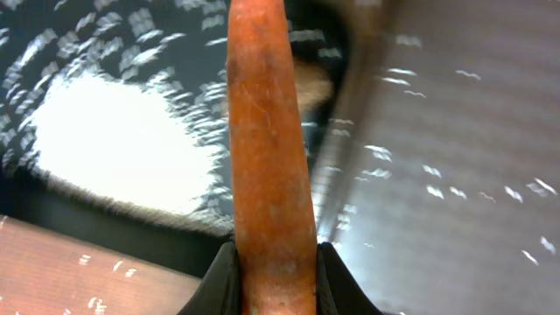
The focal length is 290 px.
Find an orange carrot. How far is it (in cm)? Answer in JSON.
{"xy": [275, 222], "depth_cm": 7.8}
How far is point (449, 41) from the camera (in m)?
0.176
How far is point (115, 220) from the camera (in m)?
0.231
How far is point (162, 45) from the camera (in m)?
0.191
